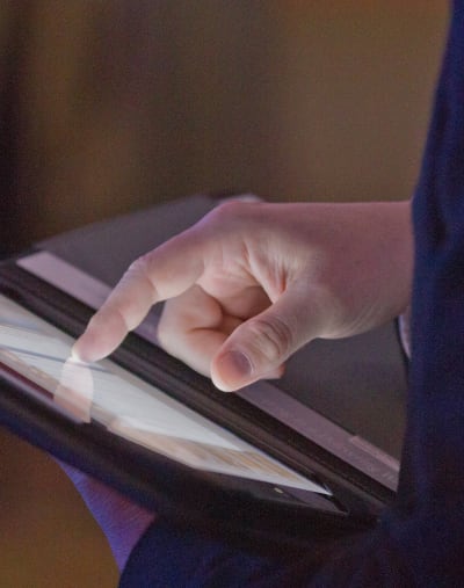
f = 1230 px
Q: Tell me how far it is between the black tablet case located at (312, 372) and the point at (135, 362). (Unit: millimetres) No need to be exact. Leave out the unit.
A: 78
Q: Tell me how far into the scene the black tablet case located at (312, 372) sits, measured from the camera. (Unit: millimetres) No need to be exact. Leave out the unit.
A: 517
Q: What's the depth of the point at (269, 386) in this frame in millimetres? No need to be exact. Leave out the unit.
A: 498
